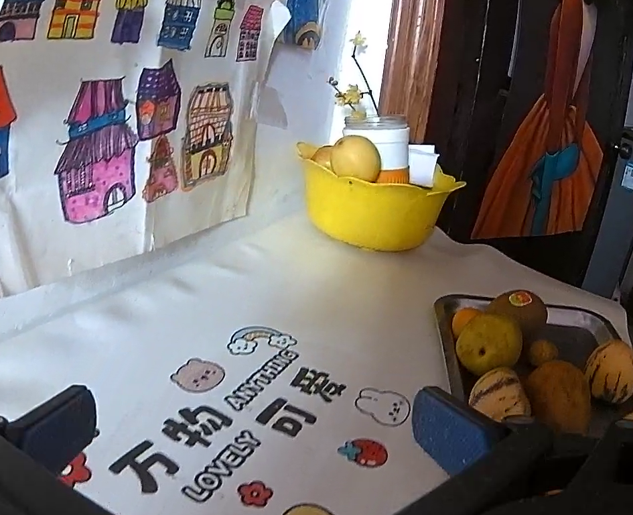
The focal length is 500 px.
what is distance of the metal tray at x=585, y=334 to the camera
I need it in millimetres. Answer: 469 millimetres
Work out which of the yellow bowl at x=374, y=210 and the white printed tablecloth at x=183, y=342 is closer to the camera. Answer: the white printed tablecloth
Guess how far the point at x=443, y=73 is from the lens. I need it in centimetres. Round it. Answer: 71 centimetres
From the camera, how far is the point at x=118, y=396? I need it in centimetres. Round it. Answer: 29 centimetres
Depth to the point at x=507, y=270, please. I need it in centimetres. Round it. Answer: 64 centimetres
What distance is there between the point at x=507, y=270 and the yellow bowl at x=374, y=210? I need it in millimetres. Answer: 219 millimetres
